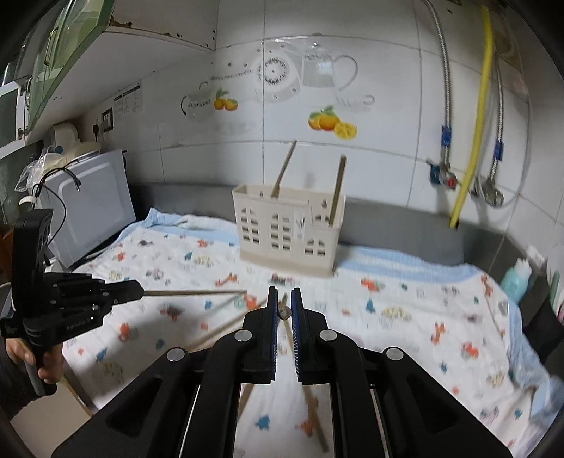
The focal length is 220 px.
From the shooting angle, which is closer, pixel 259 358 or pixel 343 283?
pixel 259 358

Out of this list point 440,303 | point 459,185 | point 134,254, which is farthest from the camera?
point 134,254

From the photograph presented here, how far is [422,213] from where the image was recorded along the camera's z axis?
39.5 centimetres

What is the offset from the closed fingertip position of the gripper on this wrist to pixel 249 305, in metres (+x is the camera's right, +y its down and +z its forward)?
(-0.053, 0.069, 0.206)

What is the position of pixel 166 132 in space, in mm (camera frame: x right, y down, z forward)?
(-324, -302, 496)

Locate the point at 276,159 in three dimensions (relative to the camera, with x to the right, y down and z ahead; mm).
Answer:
(-10, -178, 458)

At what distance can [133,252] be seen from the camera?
45.3 cm

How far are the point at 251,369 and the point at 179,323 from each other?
0.28m

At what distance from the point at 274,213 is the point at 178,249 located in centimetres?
26.3

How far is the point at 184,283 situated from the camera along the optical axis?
0.37 metres

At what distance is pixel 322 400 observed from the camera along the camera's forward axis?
0.20m

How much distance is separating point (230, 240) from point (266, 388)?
0.35 m

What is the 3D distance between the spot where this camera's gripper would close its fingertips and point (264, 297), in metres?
0.23

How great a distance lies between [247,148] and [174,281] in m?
0.33

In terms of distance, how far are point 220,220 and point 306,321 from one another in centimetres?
47.6

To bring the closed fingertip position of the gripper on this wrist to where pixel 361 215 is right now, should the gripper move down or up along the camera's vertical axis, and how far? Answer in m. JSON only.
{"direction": "up", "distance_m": 0.088}

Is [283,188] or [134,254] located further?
[134,254]

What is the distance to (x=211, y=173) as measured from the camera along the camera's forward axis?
20.56 inches

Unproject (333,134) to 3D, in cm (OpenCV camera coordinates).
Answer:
(10.7, -21.4, 39.5)

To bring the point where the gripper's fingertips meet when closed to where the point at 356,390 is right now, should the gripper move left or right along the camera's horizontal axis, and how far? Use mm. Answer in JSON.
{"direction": "right", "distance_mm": 21}

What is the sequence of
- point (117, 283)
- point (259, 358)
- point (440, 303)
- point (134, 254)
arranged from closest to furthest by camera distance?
point (259, 358)
point (117, 283)
point (440, 303)
point (134, 254)

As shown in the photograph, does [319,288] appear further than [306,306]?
Yes

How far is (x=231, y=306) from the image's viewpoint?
0.33 meters

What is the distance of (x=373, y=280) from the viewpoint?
1.254ft

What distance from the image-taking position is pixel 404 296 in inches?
13.44

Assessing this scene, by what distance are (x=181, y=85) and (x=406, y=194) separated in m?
0.61

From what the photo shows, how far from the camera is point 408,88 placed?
29.3 cm
